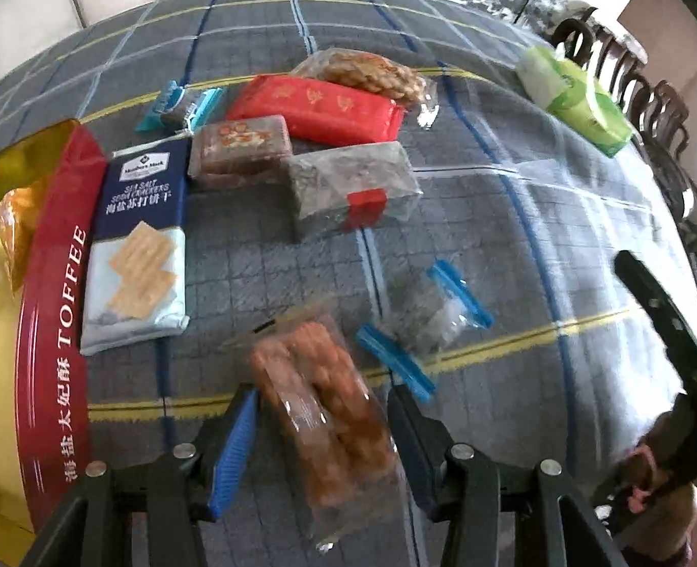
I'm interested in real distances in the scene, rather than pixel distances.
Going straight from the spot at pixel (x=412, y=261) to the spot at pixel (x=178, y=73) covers 229 mm.
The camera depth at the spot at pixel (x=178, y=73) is 181 mm.
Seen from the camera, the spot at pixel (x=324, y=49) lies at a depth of 205 mm.
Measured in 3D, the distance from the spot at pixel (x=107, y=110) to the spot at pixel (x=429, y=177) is 243 mm.
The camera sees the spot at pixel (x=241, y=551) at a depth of 91 mm.
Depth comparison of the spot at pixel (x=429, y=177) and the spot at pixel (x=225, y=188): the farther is the spot at pixel (x=429, y=177).
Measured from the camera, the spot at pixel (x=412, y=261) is 153 mm away.
